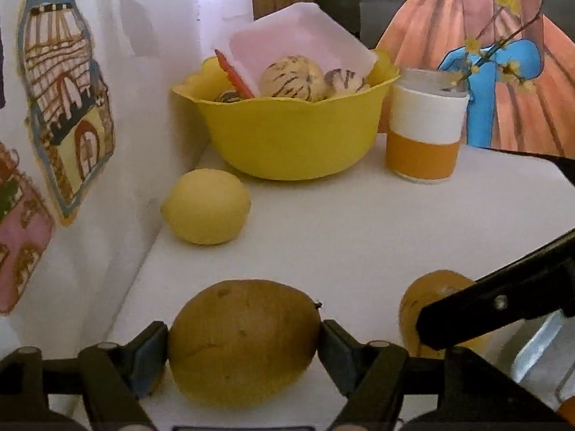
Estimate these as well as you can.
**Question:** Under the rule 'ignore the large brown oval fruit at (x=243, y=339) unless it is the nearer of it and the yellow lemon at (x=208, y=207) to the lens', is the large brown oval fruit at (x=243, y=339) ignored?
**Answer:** No

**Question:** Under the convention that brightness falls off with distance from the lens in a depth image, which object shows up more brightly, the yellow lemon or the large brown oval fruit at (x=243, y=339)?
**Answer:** The large brown oval fruit

